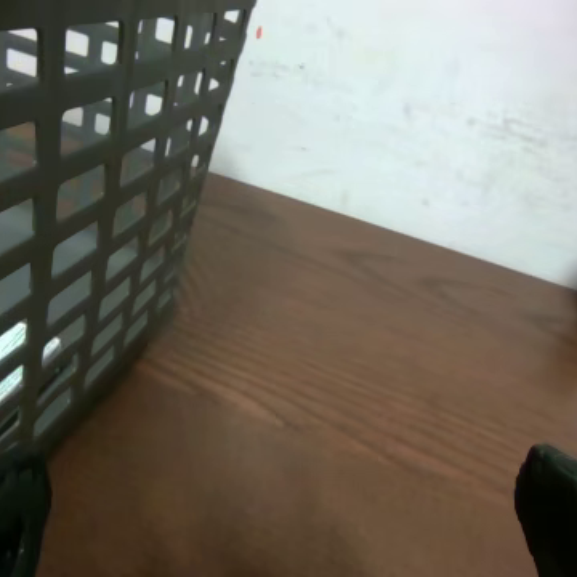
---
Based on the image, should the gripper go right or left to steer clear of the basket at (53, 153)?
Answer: Right
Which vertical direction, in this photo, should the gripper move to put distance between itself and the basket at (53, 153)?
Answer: Down
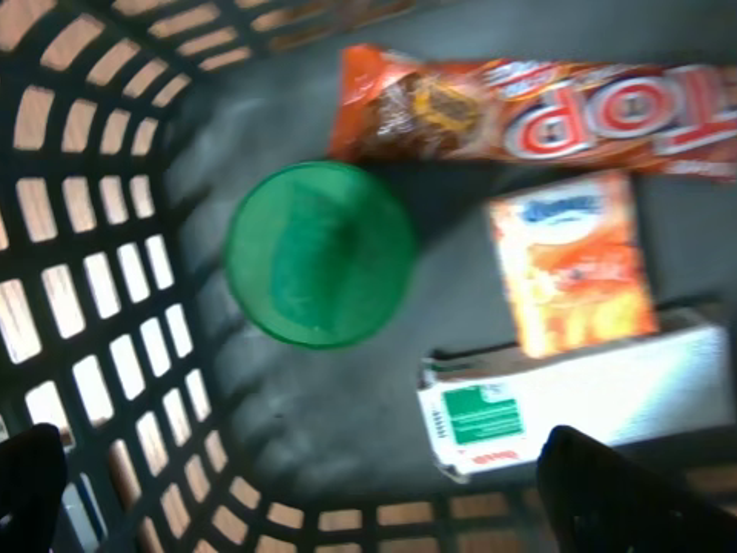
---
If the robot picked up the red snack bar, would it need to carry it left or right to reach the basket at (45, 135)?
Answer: Left
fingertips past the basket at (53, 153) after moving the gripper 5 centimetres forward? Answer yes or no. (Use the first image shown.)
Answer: No
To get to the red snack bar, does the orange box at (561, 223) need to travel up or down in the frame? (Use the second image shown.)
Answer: Up
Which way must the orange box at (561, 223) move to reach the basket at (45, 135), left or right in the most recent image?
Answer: Left
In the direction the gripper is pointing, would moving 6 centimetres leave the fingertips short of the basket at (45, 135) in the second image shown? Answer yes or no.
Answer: Yes
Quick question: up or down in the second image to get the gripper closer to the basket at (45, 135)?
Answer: Up
